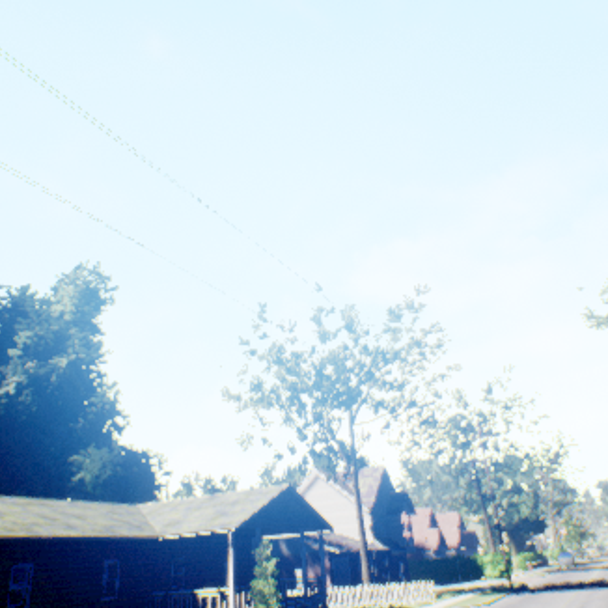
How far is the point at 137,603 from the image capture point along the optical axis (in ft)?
97.6

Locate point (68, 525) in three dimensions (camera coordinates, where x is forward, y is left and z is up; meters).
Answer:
(27.20, 10.36, -9.56)

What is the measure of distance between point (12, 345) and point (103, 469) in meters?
23.1

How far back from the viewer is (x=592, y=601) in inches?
1239

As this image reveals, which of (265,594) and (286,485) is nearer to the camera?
(265,594)

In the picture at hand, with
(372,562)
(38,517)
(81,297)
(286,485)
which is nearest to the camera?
(38,517)

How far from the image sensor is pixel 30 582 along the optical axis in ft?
81.3

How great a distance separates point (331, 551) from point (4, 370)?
28752 millimetres

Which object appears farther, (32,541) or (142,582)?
(142,582)

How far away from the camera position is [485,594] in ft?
136

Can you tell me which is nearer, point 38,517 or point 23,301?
point 38,517

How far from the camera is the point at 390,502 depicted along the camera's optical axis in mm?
64461

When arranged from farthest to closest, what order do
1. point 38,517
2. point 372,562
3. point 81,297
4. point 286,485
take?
point 372,562 → point 81,297 → point 286,485 → point 38,517

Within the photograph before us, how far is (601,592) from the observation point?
36.7 metres

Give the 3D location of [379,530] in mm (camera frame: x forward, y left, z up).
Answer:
(60544, -7315, -21801)

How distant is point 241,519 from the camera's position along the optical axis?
2955 cm

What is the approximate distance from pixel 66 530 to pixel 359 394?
22.8 metres

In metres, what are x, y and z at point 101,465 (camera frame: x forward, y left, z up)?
(69.47, 22.92, -17.94)

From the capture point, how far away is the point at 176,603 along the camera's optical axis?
3220 centimetres

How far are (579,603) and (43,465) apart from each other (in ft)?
118

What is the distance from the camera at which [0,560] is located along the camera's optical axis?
23815mm

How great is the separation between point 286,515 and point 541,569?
52.6 meters

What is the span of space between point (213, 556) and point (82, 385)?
62.8 feet
